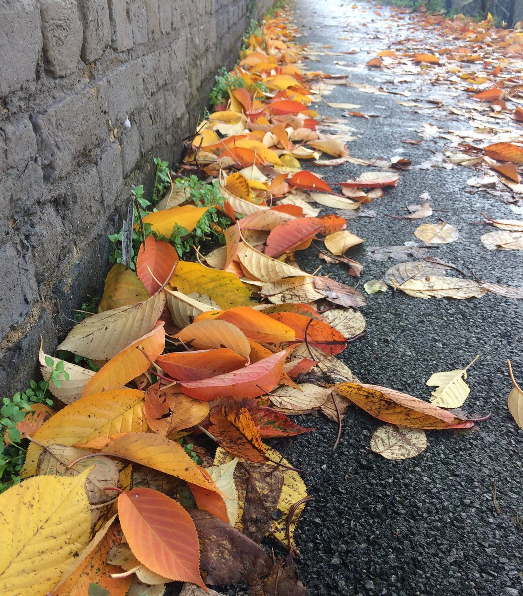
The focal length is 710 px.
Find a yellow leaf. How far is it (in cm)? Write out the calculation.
Position in the image: (89, 421)
Edges: (27, 450), (143, 399)
Size in pixels = √((143 − 27)² + (450 − 399)²) = 127 px
Real size ≈ 8.3 cm
Distance = focal length × real size / size in pixels = 710 × 8.3 / 127 = 46.4 cm
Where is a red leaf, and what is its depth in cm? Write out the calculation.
Position in the image: (161, 534)
Edges: (127, 492), (204, 588)
Size in pixels = √((204 − 127)² + (588 − 492)²) = 123 px
Real size ≈ 7.1 cm
Distance = focal length × real size / size in pixels = 710 × 7.1 / 123 = 41.0 cm
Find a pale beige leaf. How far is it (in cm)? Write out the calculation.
Position in the image: (113, 330)
Edges: (56, 348), (163, 307)
Size in pixels = √((163 − 56)² + (348 − 307)²) = 115 px
Real size ≈ 8.7 cm
Distance = focal length × real size / size in pixels = 710 × 8.7 / 115 = 53.7 cm
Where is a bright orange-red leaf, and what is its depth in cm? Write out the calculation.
Position in the image: (239, 381)
Edges: (186, 394), (282, 369)
Size in pixels = √((282 − 186)² + (394 − 369)²) = 99 px
Real size ≈ 6.9 cm
Distance = focal length × real size / size in pixels = 710 × 6.9 / 99 = 49.5 cm
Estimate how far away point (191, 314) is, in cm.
56.8
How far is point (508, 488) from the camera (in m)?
0.470
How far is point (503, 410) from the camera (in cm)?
53.2
